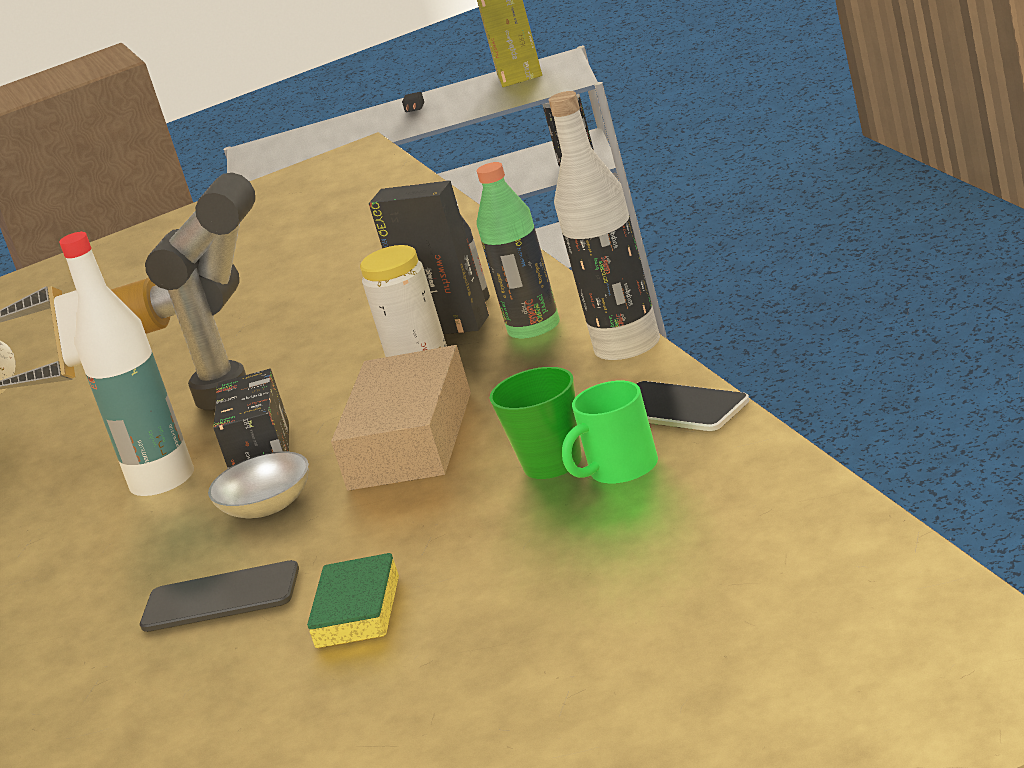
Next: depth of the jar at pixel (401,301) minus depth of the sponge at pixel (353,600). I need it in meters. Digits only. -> 0.43
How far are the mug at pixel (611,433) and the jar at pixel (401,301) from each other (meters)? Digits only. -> 0.42
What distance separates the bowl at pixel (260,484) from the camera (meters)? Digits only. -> 2.49
